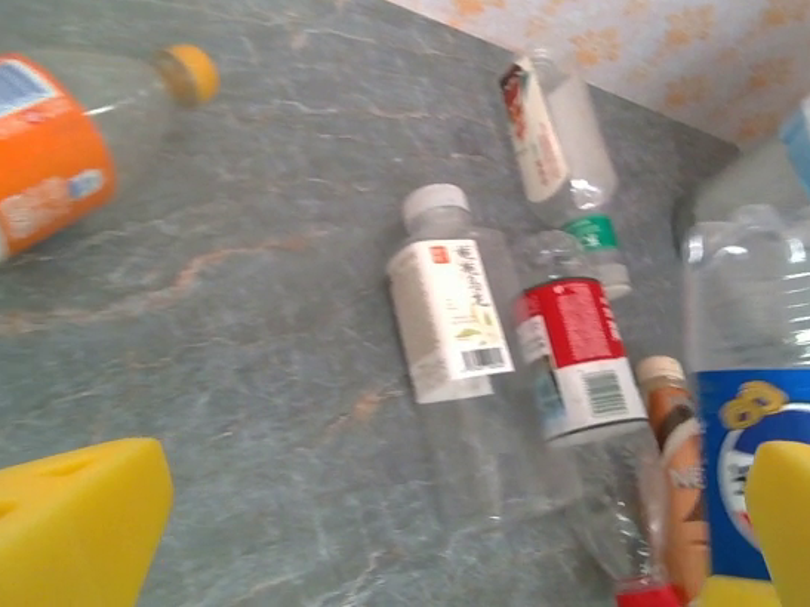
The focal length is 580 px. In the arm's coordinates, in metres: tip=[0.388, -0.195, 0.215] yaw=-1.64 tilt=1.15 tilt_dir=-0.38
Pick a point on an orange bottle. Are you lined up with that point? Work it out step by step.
Orange bottle: at (670, 403)
Going straight down, the gripper lands at: (183, 572)
Gap right in the picture ≈ 0.279 m
Gap up in the picture ≈ 0.113 m
Picture right, in the arm's axes = (cos(yaw), sin(yaw)) = (cos(-1.64), sin(-1.64)) = (-0.069, -0.998)
Picture up, in the arm's axes = (-sin(yaw), cos(yaw)) = (0.998, -0.069)
Move = gap right * picture right + gap up * picture up = 0.279 * (-0.069, -0.998) + 0.113 * (0.998, -0.069) = (0.094, -0.286) m
Goal = tip + move = (0.388, -0.195) + (0.094, -0.286) = (0.482, -0.481) m
Length of the move = sqrt(0.094^2 + (-0.286)^2) = 0.301 m
Lined up (within 0.02 m)? 0.301 >= 0.02, so no
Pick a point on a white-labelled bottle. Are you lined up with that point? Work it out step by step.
White-labelled bottle: at (567, 170)
Going straight down, the gripper lands at: (183, 572)
Gap right in the picture ≈ 0.188 m
Gap up in the picture ≈ 0.262 m
Picture right, in the arm's axes = (cos(yaw), sin(yaw)) = (cos(-1.64), sin(-1.64)) = (-0.069, -0.998)
Picture up, in the arm's axes = (-sin(yaw), cos(yaw)) = (0.998, -0.069)
Move = gap right * picture right + gap up * picture up = 0.188 * (-0.069, -0.998) + 0.262 * (0.998, -0.069) = (0.249, -0.206) m
Goal = tip + move = (0.388, -0.195) + (0.249, -0.206) = (0.637, -0.401) m
Length of the move = sqrt(0.249^2 + (-0.206)^2) = 0.323 m
Lined up (within 0.02 m)? 0.323 >= 0.02, so no
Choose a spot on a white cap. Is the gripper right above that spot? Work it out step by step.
White cap: at (425, 199)
Going straight down, the gripper lands at: (183, 572)
Gap right in the picture ≈ 0.083 m
Gap up in the picture ≈ 0.203 m
Picture right, in the arm's axes = (cos(yaw), sin(yaw)) = (cos(-1.64), sin(-1.64)) = (-0.069, -0.998)
Picture up, in the arm's axes = (-sin(yaw), cos(yaw)) = (0.998, -0.069)
Move = gap right * picture right + gap up * picture up = 0.083 * (-0.069, -0.998) + 0.203 * (0.998, -0.069) = (0.197, -0.097) m
Goal = tip + move = (0.388, -0.195) + (0.197, -0.097) = (0.585, -0.292) m
Length of the move = sqrt(0.197^2 + (-0.097)^2) = 0.220 m
Lined up (within 0.02 m)? 0.220 >= 0.02, so no
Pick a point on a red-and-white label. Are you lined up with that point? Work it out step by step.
Red-and-white label: at (567, 332)
Going straight down, the gripper lands at: (183, 572)
Gap right in the picture ≈ 0.173 m
Gap up in the picture ≈ 0.131 m
Picture right, in the arm's axes = (cos(yaw), sin(yaw)) = (cos(-1.64), sin(-1.64)) = (-0.069, -0.998)
Picture up, in the arm's axes = (-sin(yaw), cos(yaw)) = (0.998, -0.069)
Move = gap right * picture right + gap up * picture up = 0.173 * (-0.069, -0.998) + 0.131 * (0.998, -0.069) = (0.119, -0.182) m
Goal = tip + move = (0.388, -0.195) + (0.119, -0.182) = (0.507, -0.377) m
Length of the move = sqrt(0.119^2 + (-0.182)^2) = 0.217 m
Lined up (within 0.02 m)? 0.217 >= 0.02, so no
